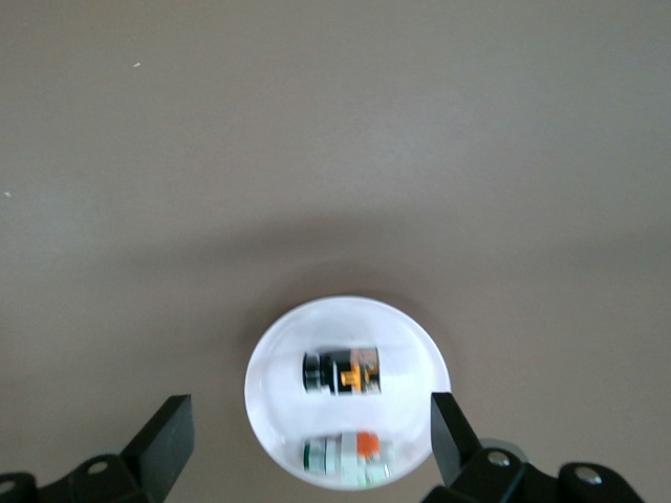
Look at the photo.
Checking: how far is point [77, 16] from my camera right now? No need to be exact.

The distance from the camera to point [77, 16] is 13 in.

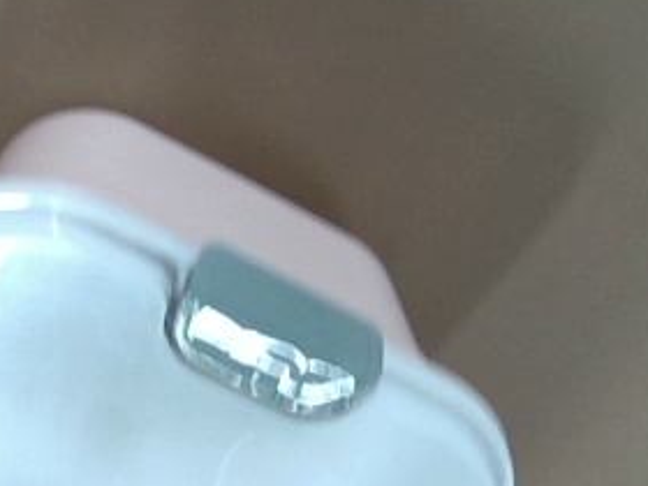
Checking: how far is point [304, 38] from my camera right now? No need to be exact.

The distance from the camera to point [304, 38] is 15 in.

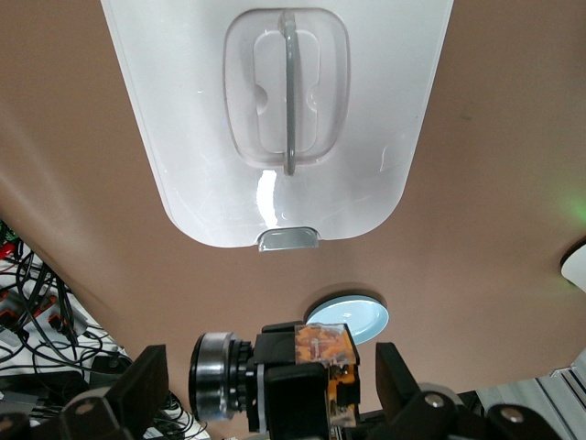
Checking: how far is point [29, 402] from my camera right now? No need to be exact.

The distance from the camera to point [29, 402] is 32 in.

